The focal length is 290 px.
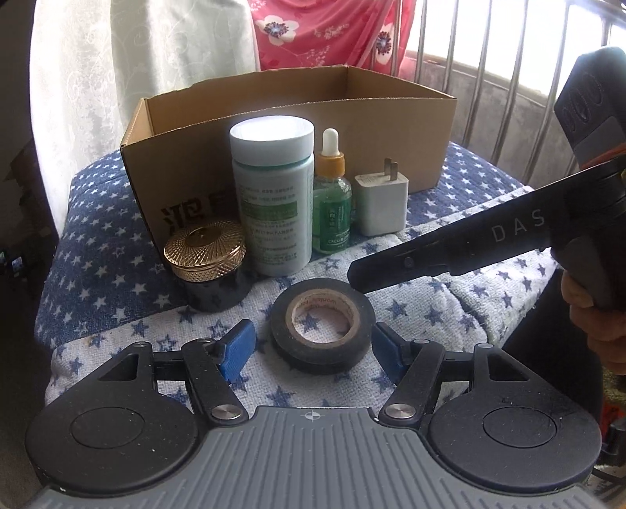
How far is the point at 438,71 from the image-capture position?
944 millimetres

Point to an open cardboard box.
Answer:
(290, 102)

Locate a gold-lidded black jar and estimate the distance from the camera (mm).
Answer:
(207,262), 137 mm

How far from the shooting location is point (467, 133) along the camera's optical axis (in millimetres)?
967

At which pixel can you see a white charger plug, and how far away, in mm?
(382, 204), 191 mm

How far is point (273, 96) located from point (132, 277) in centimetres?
29.9

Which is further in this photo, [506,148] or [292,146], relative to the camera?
[506,148]

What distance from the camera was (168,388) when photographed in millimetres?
119

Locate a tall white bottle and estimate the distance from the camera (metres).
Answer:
(273, 196), 0.138 metres

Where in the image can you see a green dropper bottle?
(331,196)

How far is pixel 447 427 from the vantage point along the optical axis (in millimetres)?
53

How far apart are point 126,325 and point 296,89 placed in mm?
353

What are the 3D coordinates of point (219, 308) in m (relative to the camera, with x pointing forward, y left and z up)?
(0.154, 0.052, -0.027)

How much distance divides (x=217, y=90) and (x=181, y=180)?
242mm

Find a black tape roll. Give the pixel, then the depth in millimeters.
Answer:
[322,323], 150 millimeters

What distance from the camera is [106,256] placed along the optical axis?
7.39 inches

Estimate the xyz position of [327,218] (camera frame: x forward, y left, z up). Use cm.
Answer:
(17.7, -0.8, 2.4)

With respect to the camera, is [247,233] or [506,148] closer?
[247,233]

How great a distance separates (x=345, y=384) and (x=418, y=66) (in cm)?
128.8

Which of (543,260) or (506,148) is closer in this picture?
(543,260)

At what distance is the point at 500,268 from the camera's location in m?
0.180

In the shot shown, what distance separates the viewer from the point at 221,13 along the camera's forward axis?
763 mm

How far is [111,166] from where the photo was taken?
0.323 metres
